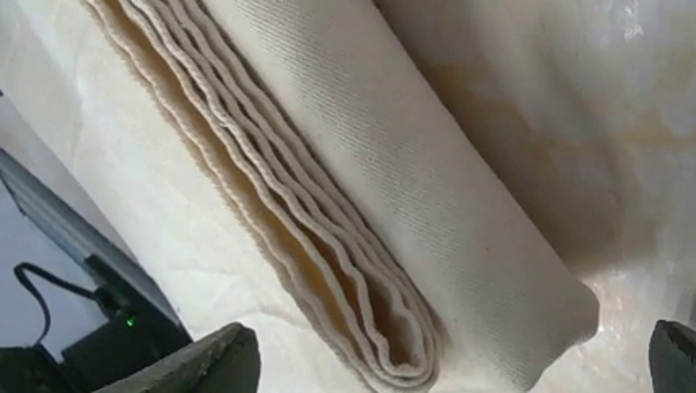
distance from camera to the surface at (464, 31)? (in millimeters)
148
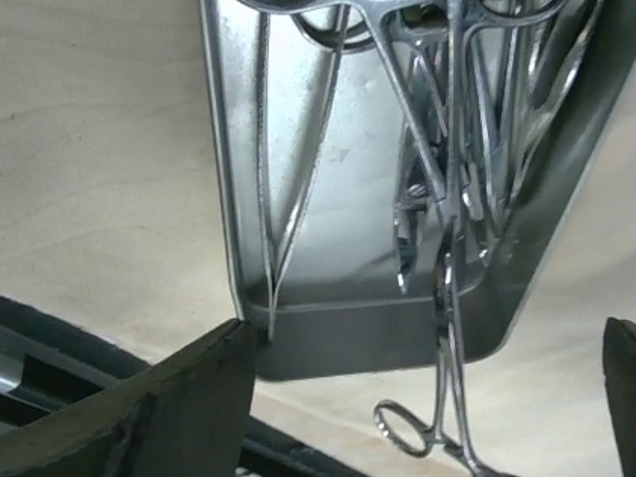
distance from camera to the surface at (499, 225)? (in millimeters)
196
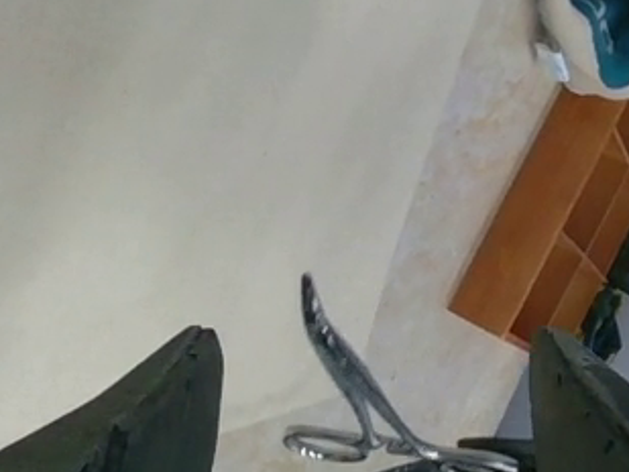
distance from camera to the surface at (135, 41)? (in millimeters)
316
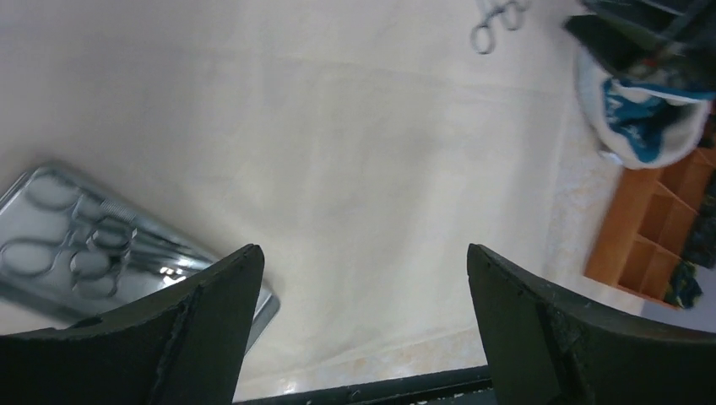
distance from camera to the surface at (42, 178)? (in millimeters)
241
